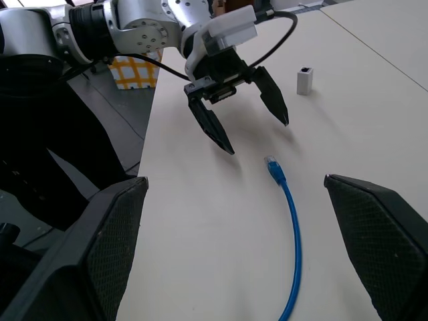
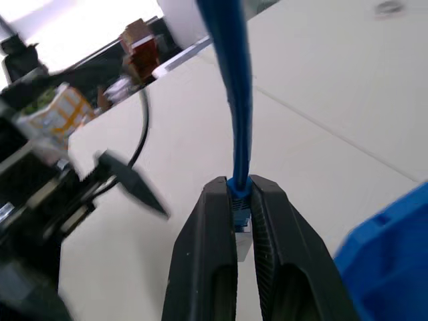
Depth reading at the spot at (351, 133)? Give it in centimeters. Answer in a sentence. I'd estimate 32.8 cm.
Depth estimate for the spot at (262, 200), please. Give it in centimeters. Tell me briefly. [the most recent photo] 7.5 cm or so.
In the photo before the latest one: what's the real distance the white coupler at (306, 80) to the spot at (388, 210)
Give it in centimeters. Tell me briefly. 33.8 cm
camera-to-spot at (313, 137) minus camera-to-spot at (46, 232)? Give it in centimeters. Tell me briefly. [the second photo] By about 19.0 cm.
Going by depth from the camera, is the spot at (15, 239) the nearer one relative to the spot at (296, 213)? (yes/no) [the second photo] No.
